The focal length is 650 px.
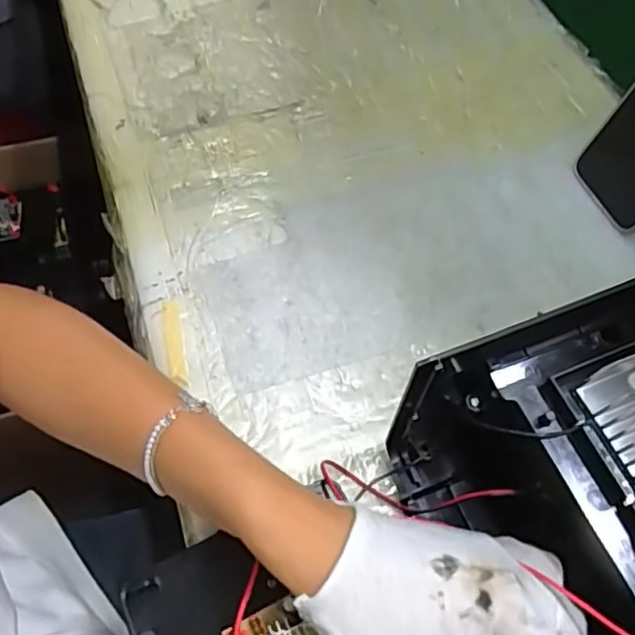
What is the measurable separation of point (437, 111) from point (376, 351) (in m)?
0.219

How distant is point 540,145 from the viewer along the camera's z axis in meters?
0.509

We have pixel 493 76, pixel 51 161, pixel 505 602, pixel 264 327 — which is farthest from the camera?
pixel 51 161

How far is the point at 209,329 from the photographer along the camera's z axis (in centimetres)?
42.4

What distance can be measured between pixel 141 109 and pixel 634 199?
1.240ft

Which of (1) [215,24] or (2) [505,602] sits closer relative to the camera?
(2) [505,602]

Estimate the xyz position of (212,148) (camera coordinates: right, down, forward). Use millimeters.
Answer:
(-83, -134, 504)

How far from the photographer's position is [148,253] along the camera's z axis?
0.446m

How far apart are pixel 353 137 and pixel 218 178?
11.1 cm

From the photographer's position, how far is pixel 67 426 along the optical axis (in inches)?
13.57

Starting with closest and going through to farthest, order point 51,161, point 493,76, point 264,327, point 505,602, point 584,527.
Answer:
point 505,602 < point 584,527 < point 264,327 < point 493,76 < point 51,161

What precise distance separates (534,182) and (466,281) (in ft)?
0.351

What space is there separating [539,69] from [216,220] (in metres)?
0.309

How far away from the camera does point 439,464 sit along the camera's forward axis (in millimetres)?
374

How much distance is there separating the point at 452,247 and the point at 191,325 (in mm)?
192

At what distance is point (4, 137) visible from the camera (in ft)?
3.275

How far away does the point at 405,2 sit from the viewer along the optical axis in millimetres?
587

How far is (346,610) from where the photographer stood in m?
0.254

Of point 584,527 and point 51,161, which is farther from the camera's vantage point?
point 51,161

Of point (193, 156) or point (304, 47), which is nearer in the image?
point (193, 156)

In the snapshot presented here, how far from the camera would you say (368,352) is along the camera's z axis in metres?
0.418

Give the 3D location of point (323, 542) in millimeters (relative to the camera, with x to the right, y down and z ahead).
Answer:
(2, 93, 270)

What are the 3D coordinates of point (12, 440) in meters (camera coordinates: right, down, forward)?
(-0.349, 0.140, 0.731)
